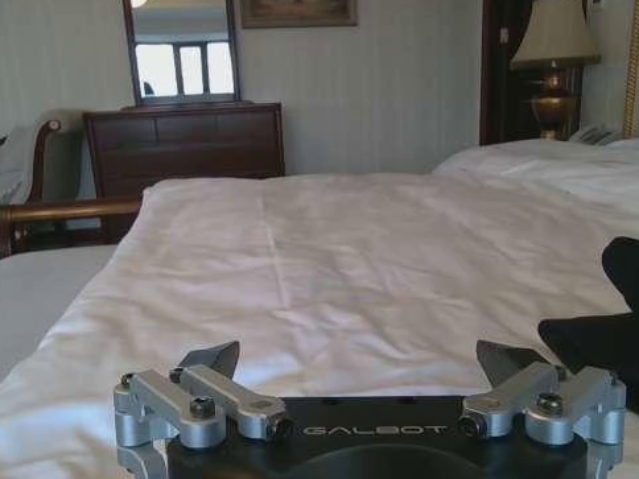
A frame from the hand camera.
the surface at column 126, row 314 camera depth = 64.7 cm
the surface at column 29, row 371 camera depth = 51.7 cm
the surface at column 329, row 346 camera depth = 52.6 cm
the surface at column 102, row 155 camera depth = 308.7 cm
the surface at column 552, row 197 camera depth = 123.9 cm
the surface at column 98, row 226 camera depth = 332.6 cm
